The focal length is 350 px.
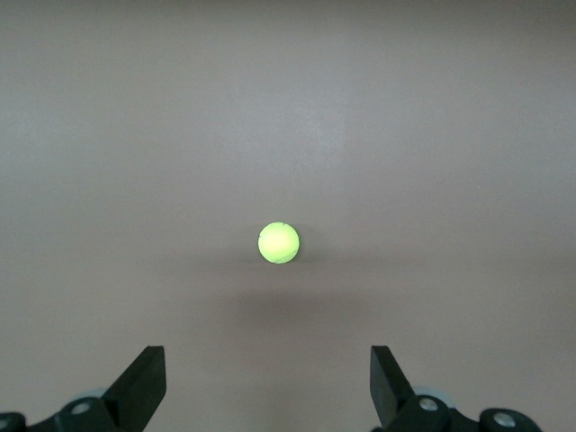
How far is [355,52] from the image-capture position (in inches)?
21.32

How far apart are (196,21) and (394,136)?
1.183 feet

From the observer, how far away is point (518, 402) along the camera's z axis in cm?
60.4

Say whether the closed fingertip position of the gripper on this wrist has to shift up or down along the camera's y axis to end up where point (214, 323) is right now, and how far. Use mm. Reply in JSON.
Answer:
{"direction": "down", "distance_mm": 117}

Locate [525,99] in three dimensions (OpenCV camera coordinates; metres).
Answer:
(0.368, -0.189, 0.542)

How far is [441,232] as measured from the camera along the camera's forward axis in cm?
57.3

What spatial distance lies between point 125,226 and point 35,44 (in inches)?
12.62

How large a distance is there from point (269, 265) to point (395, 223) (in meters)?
0.220

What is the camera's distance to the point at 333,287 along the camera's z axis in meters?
0.590

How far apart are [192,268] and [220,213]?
10.6 centimetres

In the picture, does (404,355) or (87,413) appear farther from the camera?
(404,355)

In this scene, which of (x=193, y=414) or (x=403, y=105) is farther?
(x=193, y=414)

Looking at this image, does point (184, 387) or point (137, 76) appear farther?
point (184, 387)

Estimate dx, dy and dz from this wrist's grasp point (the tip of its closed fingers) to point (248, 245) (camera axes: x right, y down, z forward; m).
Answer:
(-0.060, -0.020, 0.421)

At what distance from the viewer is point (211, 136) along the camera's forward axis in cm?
56.5

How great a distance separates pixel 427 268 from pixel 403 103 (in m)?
0.271

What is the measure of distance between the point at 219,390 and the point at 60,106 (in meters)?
0.551

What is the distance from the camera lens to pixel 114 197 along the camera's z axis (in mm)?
581

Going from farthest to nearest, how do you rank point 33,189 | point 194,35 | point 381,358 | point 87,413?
point 33,189 → point 194,35 → point 381,358 → point 87,413

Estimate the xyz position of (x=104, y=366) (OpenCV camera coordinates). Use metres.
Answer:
(-0.333, 0.263, 0.619)

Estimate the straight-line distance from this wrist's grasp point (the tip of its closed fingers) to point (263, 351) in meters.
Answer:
0.475

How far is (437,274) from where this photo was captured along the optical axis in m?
0.581

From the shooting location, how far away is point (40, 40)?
553mm

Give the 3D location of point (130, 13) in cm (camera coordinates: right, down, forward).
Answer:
(-25.3, -32.4, 54.4)

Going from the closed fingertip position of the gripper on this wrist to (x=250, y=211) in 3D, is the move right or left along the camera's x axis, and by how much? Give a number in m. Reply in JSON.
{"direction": "left", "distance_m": 0.056}

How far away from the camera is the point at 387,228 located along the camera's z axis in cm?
57.5

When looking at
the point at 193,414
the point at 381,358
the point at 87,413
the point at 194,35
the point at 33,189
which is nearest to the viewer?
the point at 87,413
